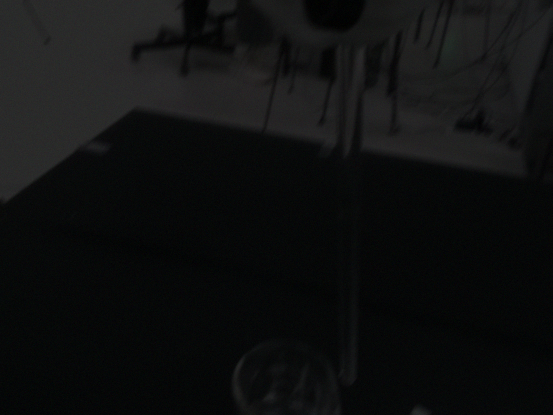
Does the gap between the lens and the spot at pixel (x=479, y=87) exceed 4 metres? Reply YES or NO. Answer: NO.
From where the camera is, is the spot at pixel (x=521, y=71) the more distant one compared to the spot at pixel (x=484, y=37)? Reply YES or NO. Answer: NO.
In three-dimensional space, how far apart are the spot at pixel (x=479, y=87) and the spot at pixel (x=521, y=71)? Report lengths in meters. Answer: 0.30 metres.
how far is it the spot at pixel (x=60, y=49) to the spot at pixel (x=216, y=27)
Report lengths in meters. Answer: 1.00 metres.
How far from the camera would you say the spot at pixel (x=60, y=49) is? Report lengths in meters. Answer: 3.18 metres.
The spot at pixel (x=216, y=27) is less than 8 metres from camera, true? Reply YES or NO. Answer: YES.
